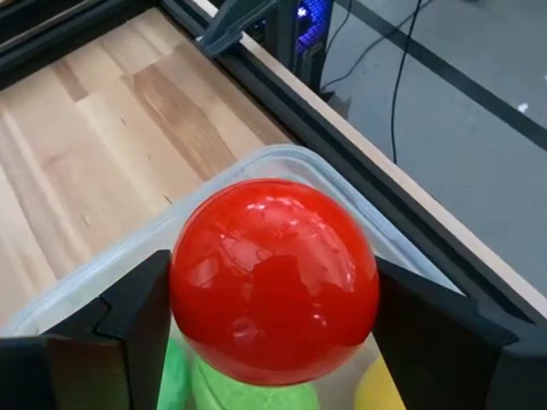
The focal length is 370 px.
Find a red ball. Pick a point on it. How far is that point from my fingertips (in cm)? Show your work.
Where the fingertips would meet: at (269, 271), depth ≈ 10.9 cm
Red ball: at (275, 273), depth ≈ 7.9 cm
Forward = object depth - fingertip depth = 7.9 - 10.9 = -3.0 cm
Right of the fingertips ≈ -0.2 cm
Down from the fingertips ≈ -0.5 cm
Straight-line distance = sqrt(forward^2 + right^2 + down^2) = sqrt((-3.0)^2 + (-0.2)^2 + (-0.5)^2) = 3.0 cm
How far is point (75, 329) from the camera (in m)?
0.063
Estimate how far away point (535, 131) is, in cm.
120.0
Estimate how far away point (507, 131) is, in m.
1.206
